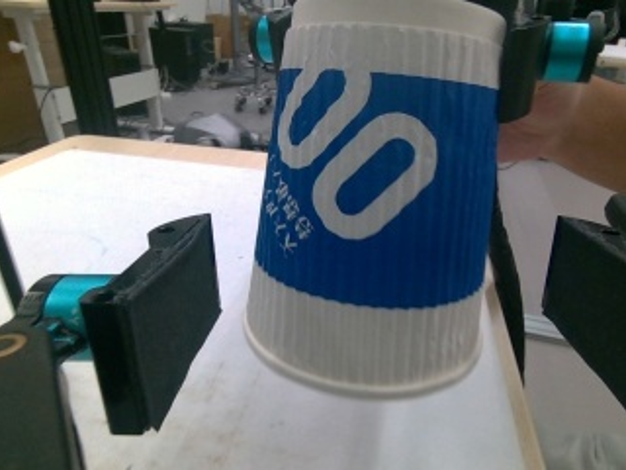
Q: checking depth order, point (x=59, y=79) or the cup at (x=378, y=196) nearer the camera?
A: cup at (x=378, y=196)
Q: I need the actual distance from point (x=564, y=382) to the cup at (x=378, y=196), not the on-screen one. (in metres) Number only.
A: 1.168
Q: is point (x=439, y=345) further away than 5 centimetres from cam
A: Yes
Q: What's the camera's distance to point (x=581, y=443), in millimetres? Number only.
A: 292
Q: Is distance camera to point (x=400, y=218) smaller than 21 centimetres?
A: Yes
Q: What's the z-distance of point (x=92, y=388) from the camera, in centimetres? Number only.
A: 23.5
